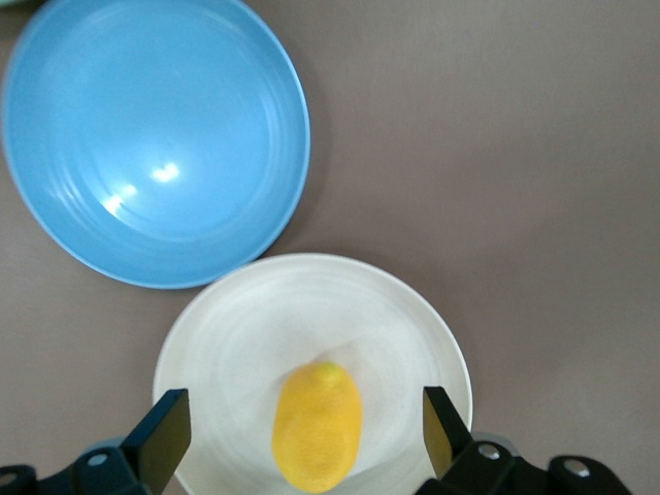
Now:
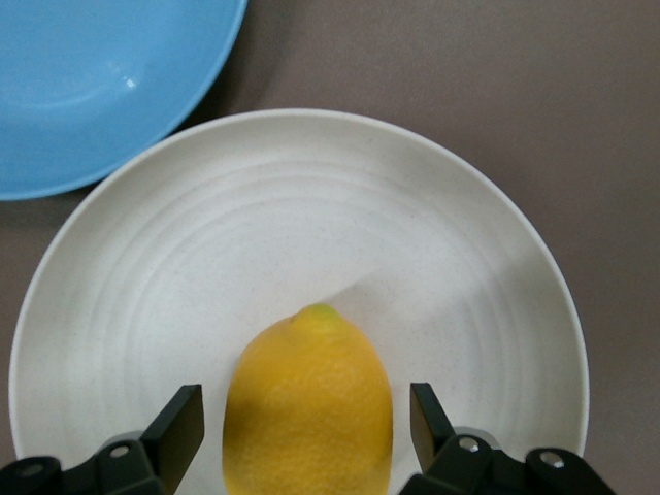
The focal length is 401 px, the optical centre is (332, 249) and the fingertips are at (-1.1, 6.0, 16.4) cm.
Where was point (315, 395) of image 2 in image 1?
[323, 413]
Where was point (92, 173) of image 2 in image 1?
[210, 276]
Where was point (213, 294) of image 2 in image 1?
[266, 342]
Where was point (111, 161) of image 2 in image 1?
[222, 269]
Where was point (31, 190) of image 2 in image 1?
[177, 283]
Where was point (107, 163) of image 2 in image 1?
[220, 270]
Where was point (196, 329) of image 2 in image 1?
[254, 360]
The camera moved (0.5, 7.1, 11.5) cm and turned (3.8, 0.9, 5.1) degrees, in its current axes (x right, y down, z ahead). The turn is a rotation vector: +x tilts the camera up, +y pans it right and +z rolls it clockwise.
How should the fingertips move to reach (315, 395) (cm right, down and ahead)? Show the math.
Same point in image 1: (323, 413)
Lens distortion: small
Without the rotation = (323, 413) rotated by (-3.8, -0.9, -5.1) degrees = (333, 445)
Disparity in y = 445 - 395 = 50 px
Pixels from centre = 445 - 249 = 196 px
Depth = (focal length × move down - pixels from centre × move ahead) / disparity = (401 × 7.1 - 196 × 11.5) / 50 = (2847.1 - 2254) / 50 = 593.1 / 50 = 11.9 cm
Right of the camera = (x - centre x) × depth / focal length = (315 - 332) × 11.9 / 401 = -0.5 cm
Down from the camera = (y - centre y) × depth / focal length = (395 - 249) × 11.9 / 401 = 4.3 cm
Offset = (right, down, depth) - fingertips = (-0.5, 4.3, 11.9) - (-1.1, 6.0, 16.4) = (0.6, -1.7, -4.5) cm
If I closed now, would that point be between the fingertips? no
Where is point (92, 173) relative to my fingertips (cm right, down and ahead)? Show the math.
Same point in image 1: (210, 276)
Lens distortion: small
Without the rotation = (210, 276) rotated by (-3.8, -0.9, -5.1) degrees = (206, 314)
Disparity in y = 314 - 173 = 141 px
Pixels from centre = 314 - 249 = 65 px
Depth = (focal length × move down - pixels from centre × move ahead) / disparity = (401 × 7.1 - 65 × 11.5) / 141 = (2847.1 - 747.5) / 141 = 2099.6 / 141 = 14.9 cm
Right of the camera = (x - centre x) × depth / focal length = (92 - 332) × 14.9 / 401 = -8.9 cm
Down from the camera = (y - centre y) × depth / focal length = (173 - 249) × 14.9 / 401 = -2.8 cm
Offset = (right, down, depth) - fingertips = (-8.9, -2.8, 14.9) - (-1.1, 6.0, 16.4) = (-7.8, -8.8, -1.5) cm
If I closed now, would that point be between the fingertips? no
